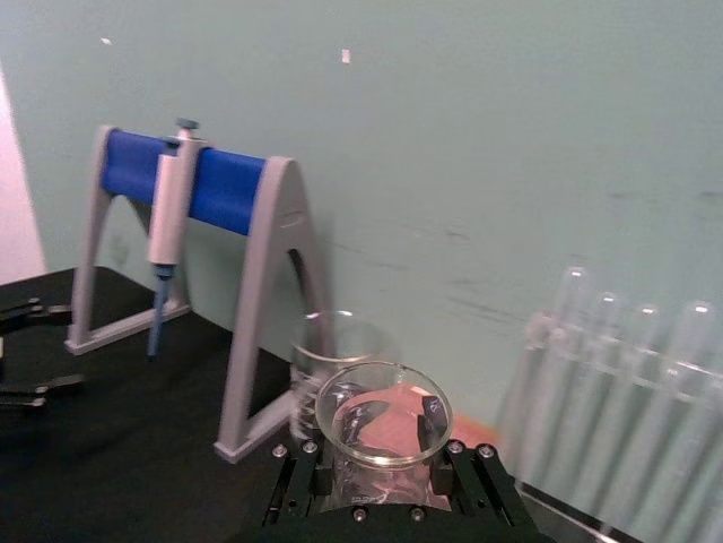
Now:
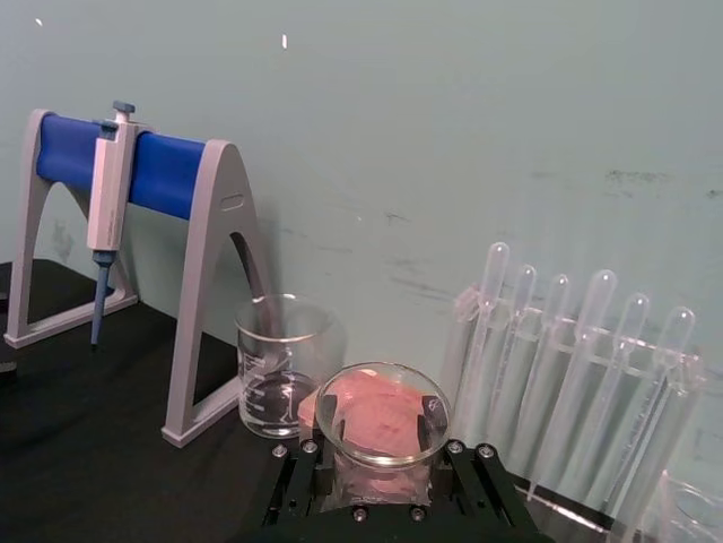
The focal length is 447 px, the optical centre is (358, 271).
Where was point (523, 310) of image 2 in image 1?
[601, 340]
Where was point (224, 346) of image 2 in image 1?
[278, 362]
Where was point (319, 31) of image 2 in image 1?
[383, 44]
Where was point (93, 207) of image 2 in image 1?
[155, 222]
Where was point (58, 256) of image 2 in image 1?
[114, 264]
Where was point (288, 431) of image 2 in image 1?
hidden
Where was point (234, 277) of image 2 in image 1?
[287, 291]
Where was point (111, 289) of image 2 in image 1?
[165, 298]
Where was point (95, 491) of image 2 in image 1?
[151, 506]
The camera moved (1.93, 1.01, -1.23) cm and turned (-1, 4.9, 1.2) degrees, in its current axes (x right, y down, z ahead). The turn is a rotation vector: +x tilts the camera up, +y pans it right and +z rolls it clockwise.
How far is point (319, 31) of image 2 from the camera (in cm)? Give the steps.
In image 1: (383, 44)
Lens distortion: small
With the camera's turn undone = (383, 44) rotated by (1, -4.9, -1.2) degrees = (340, 34)
Shift in x = 340 - 319 = 21 px
Pixels from centre = 340 - 358 = -18 px
Depth = (focal length · move right - pixels from centre · move ahead) / shift = (447 · 1.93 - (-18) · (-1.23)) / 21 = (862.71 - 22.14) / 21 = 840.57 / 21 = 40.0 cm
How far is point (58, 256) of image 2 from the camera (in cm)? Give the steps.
In image 1: (114, 264)
Lens distortion: small
With the camera's turn undone = (114, 264) rotated by (1, -4.9, -1.2) degrees = (62, 261)
Shift in y = 261 - 256 = 5 px, too small to triangulate
Estimated depth ≈ 76.6 cm
